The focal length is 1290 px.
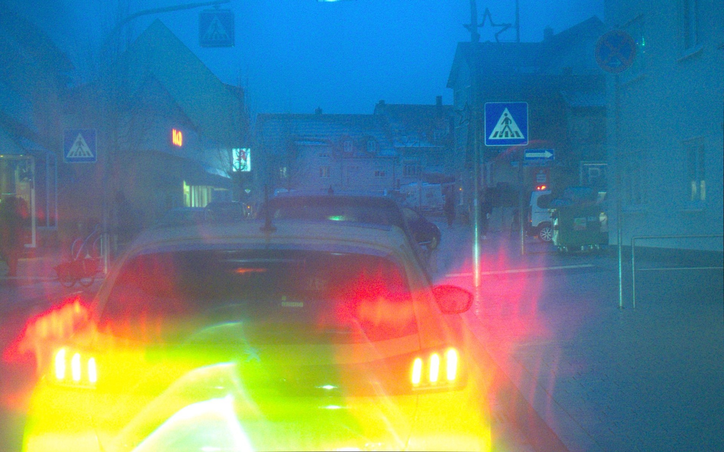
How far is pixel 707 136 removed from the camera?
2285cm

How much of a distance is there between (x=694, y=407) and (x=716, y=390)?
73cm

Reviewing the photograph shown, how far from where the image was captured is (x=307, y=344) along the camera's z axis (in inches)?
170

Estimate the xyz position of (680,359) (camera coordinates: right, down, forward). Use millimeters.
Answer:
(2893, 1236, 11656)

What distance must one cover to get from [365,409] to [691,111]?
20.6m

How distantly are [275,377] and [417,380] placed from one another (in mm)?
490

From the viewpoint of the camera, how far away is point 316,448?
14.0 ft

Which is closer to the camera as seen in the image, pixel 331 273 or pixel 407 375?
pixel 407 375

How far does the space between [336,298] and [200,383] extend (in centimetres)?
56

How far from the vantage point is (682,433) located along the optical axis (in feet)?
26.9

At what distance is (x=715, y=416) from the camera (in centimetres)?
869

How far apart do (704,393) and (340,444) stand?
5.99 metres

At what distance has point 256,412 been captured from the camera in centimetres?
424

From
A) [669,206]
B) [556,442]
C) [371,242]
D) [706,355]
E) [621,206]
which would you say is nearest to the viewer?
[371,242]

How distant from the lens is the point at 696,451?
772 centimetres

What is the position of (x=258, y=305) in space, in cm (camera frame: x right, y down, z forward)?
(-36, 30, 463)

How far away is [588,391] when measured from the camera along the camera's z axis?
33.3 feet

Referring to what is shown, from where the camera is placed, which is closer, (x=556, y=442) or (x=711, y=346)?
(x=556, y=442)

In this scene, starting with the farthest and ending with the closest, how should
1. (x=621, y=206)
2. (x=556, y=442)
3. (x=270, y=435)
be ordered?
1. (x=621, y=206)
2. (x=556, y=442)
3. (x=270, y=435)

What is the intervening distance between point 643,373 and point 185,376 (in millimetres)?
7410

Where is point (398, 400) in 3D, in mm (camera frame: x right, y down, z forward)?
(130, 591, 4293)

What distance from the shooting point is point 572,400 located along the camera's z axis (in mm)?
9853

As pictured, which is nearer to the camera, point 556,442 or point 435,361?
point 435,361
